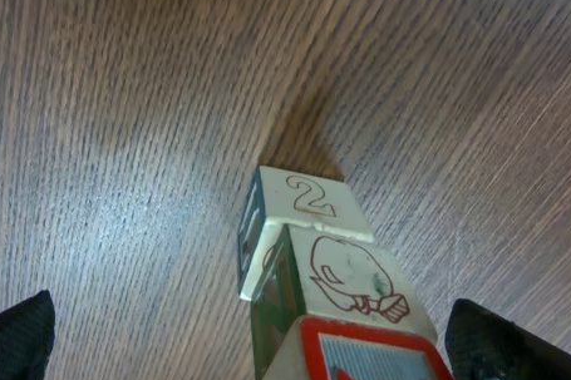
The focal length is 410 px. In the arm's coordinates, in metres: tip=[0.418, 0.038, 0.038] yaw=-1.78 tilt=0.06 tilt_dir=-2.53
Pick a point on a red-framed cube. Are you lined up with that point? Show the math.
Red-framed cube: pixel (375, 364)
Spot straight below the gripper: (249, 302)
Offset right in the picture ≈ 0.021 m
Offset up in the picture ≈ 0.012 m (as if seen from straight overhead; perspective puts the point's pixel below the landing spot)
Picture right, in the arm's axes = (cos(yaw), sin(yaw)) = (cos(-1.78), sin(-1.78)) = (-0.208, -0.978)
Picture up, in the arm's axes = (-sin(yaw), cos(yaw)) = (0.978, -0.208)
Move = offset right × picture right + offset up × picture up = 0.021 × (-0.208, -0.978) + 0.012 × (0.978, -0.208) = (0.007, -0.023) m
Target = tip + move = (0.418, 0.038) + (0.007, -0.023) = (0.425, 0.015) m
Length of the move = √(0.007² + (-0.023)²) = 0.024 m
Lined up (within 0.02 m)? 0.024 ≥ 0.02, so no
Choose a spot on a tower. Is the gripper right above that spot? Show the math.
Tower: pixel (344, 276)
Spot straight below the gripper: (249, 302)
Offset right in the picture ≈ 0.021 m
Offset up in the picture ≈ 0.012 m
Picture right, in the arm's axes = (cos(yaw), sin(yaw)) = (cos(-1.78), sin(-1.78)) = (-0.208, -0.978)
Picture up, in the arm's axes = (-sin(yaw), cos(yaw)) = (0.978, -0.208)
Move = offset right × picture right + offset up × picture up = 0.021 × (-0.208, -0.978) + 0.012 × (0.978, -0.208) = (0.007, -0.023) m
Target = tip + move = (0.418, 0.038) + (0.007, -0.023) = (0.425, 0.015) m
Length of the move = √(0.007² + (-0.023)²) = 0.024 m
Lined up (within 0.02 m)? 0.024 ≥ 0.02, so no
